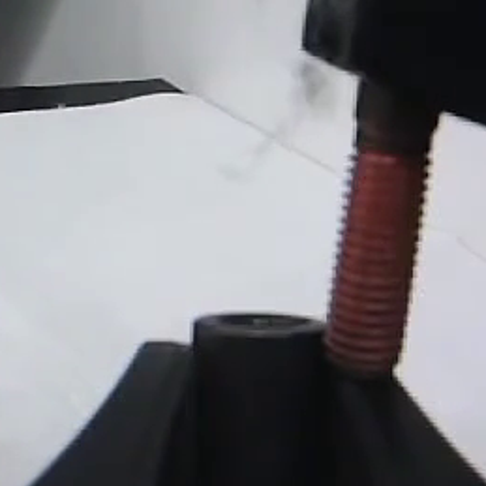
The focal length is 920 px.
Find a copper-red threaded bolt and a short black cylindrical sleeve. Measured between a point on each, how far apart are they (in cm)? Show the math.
Copper-red threaded bolt: at (376, 265), depth ≈ 10.0 cm
Short black cylindrical sleeve: at (256, 477), depth ≈ 10.4 cm
Offset in the image plane ≈ 2.7 cm
Depth offset = 10.4 − 10.0 = 0.4 cm
Straight-line distance = √(offset in the image plane² + depth offset²) = √(2.7² + 0.4²) = 2.7 cm
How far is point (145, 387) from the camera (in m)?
0.101
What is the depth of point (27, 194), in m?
0.566
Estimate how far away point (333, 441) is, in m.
0.105
